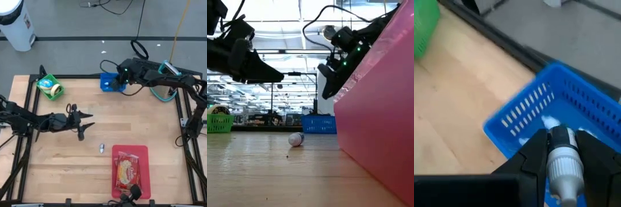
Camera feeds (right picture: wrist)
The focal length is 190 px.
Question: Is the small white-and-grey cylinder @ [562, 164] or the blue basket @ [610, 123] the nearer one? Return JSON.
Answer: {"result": "small white-and-grey cylinder"}

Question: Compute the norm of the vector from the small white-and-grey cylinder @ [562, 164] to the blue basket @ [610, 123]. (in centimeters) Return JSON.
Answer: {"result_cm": 15.0}

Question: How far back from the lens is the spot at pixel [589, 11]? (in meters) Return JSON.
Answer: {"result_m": 1.340}

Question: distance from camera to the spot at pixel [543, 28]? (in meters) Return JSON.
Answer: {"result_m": 1.370}

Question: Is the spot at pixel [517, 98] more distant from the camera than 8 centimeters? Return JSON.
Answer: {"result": true}

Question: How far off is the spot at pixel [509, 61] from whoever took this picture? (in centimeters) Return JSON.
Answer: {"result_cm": 30.4}

